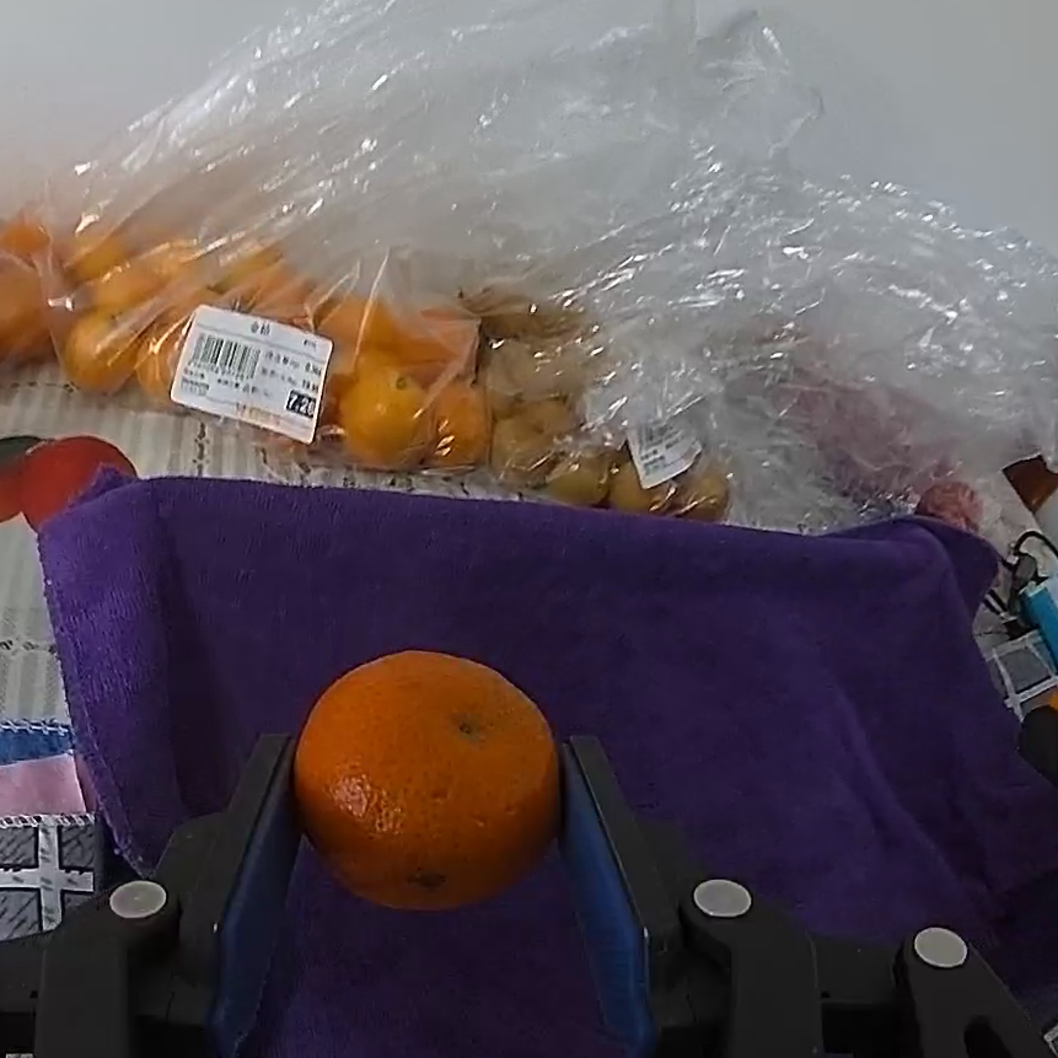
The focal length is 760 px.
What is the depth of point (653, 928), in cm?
7.2
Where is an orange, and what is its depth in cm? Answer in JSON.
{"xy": [427, 779], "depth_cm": 10.0}
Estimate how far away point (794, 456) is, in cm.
29.4
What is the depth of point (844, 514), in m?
0.315
